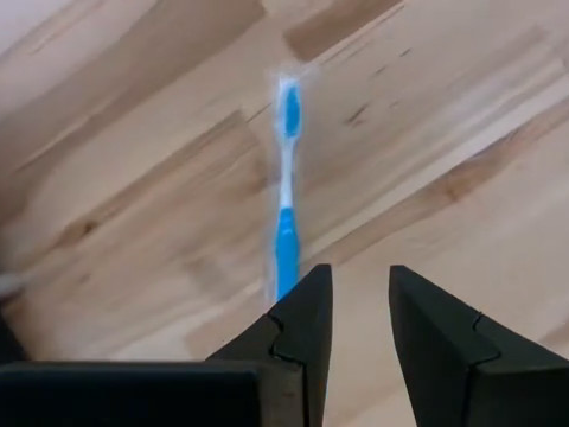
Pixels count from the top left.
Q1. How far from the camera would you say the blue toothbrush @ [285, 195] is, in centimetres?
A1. 20.7

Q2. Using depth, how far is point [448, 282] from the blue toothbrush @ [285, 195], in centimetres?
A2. 10.1

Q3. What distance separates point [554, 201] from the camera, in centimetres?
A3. 19.1

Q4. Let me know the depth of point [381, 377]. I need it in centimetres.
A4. 20.7

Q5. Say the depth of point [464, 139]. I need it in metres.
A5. 0.195

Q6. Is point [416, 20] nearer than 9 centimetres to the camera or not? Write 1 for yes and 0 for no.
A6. 0

